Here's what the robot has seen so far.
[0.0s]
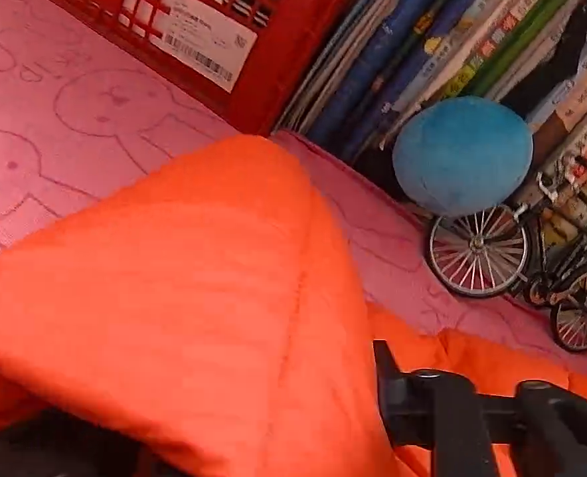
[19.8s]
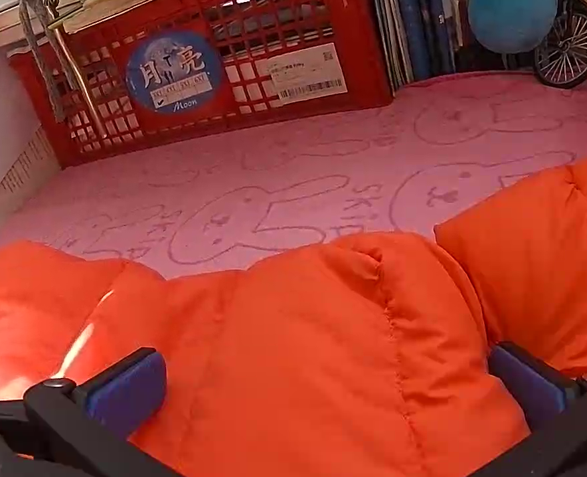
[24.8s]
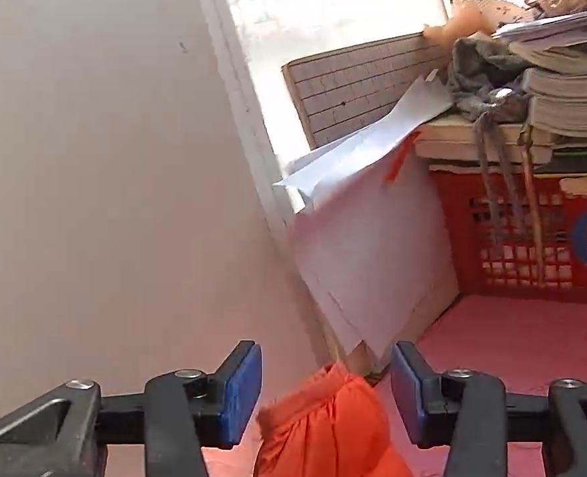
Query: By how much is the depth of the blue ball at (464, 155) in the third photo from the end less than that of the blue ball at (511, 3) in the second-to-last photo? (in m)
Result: 0.045m
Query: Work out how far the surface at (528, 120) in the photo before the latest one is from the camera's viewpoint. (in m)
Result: 0.281m
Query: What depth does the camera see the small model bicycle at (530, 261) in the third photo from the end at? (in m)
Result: 0.272m
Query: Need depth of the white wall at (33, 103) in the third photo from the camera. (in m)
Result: 0.245m
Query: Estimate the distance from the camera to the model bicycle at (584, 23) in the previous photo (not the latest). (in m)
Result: 0.286m
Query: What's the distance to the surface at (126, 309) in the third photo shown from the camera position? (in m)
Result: 0.290m
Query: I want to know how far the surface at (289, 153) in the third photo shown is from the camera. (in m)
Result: 0.403m
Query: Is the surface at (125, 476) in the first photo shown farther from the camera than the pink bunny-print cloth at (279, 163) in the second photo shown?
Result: no
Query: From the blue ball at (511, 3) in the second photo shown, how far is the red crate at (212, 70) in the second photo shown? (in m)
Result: 0.243m
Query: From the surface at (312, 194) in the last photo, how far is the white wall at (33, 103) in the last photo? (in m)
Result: 0.201m
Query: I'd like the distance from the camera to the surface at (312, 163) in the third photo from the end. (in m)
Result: 0.292m
